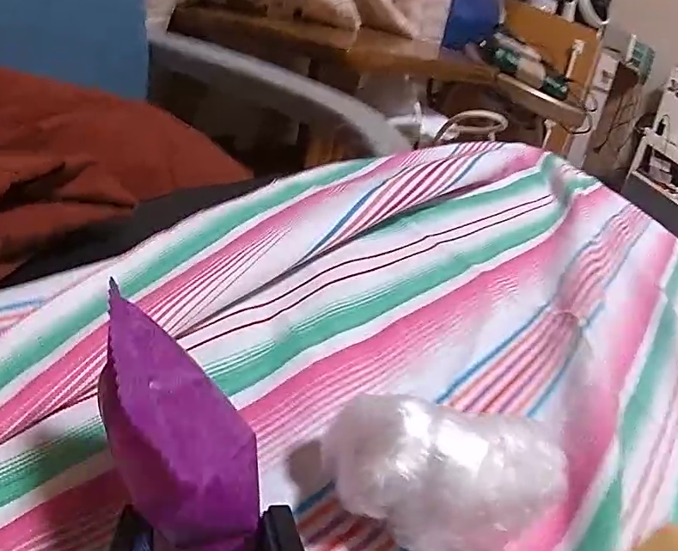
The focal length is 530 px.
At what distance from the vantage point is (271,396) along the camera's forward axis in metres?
0.17

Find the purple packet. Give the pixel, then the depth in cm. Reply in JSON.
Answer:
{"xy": [179, 435], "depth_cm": 9.2}

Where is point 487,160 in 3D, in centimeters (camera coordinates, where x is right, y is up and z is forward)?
(12.1, 9.3, 40.4)

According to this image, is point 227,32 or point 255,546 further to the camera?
point 227,32

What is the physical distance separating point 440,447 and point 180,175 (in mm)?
332

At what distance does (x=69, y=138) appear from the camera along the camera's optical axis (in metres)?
0.36

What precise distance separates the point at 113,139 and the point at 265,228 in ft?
0.71

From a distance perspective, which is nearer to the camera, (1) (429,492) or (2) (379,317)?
(1) (429,492)

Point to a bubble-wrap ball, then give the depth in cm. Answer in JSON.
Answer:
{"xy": [444, 474], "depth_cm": 12.5}

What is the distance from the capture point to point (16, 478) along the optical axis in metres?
0.12

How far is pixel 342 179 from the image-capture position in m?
0.30

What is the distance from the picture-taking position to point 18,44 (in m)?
0.57

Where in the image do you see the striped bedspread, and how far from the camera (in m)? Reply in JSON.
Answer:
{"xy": [519, 260], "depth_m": 0.314}

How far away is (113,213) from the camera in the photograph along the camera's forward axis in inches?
8.52

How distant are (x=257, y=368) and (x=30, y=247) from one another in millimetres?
104

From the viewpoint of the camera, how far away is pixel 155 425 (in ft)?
0.29

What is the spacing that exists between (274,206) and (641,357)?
22.1cm

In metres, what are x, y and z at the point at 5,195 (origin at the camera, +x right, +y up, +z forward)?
(-0.126, 0.037, 0.175)

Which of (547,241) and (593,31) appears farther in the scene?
(593,31)

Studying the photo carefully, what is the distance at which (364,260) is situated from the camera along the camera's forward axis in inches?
10.04
